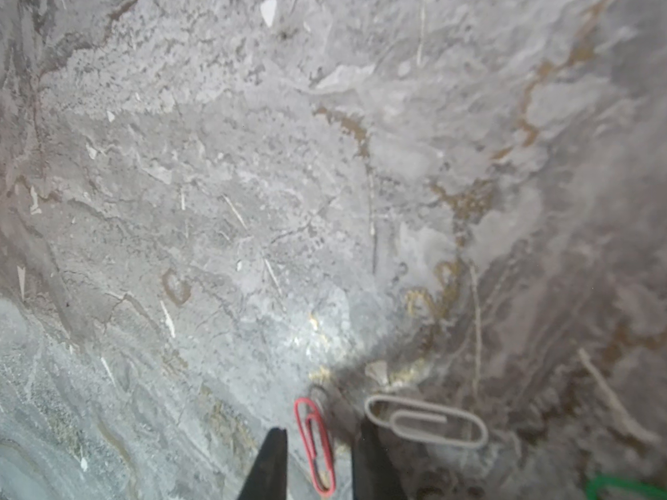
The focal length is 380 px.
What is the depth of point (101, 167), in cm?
14.9
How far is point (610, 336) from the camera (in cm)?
6.7
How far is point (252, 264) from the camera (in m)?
0.111
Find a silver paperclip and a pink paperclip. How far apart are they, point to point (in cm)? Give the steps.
Silver paperclip: pixel (423, 412), depth ~ 8.7 cm
Pink paperclip: pixel (313, 419), depth ~ 10.7 cm
Offset across the image ~ 2.8 cm
Depth offset = 10.7 - 8.7 = 2.0 cm
Total distance = sqrt(offset across the image**2 + depth offset**2) = sqrt(2.8**2 + 2.0**2) = 3.4 cm
